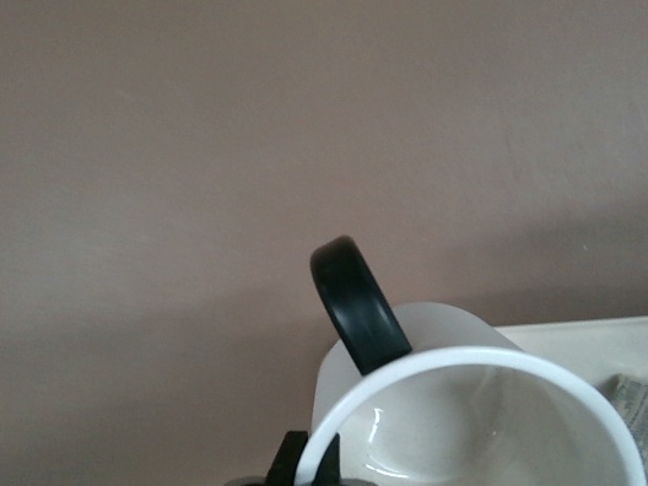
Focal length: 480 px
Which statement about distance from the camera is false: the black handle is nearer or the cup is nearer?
The cup is nearer.
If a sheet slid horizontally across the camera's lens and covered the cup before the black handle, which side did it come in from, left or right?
Right.
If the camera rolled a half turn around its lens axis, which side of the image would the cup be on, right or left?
Left.
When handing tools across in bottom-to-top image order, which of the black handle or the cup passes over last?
The black handle.
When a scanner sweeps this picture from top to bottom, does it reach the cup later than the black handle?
Yes.
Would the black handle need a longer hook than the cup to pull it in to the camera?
No.
